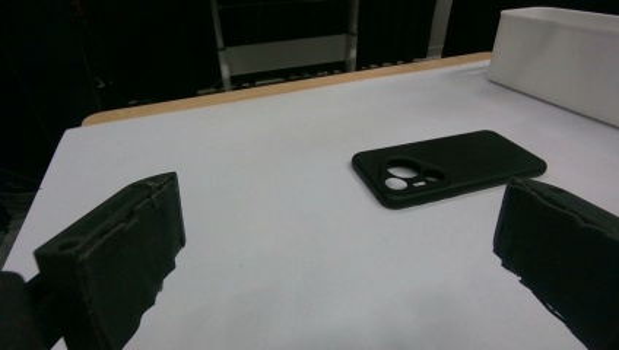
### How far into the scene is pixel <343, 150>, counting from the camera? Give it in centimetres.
around 32.2 centimetres

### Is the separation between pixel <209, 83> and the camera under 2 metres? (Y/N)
Y

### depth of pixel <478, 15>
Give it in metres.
around 1.385 metres

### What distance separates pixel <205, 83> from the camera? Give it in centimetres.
around 167.7 centimetres

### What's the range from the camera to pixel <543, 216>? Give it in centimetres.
around 7.5 centimetres

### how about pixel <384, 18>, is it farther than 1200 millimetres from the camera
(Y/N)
Y

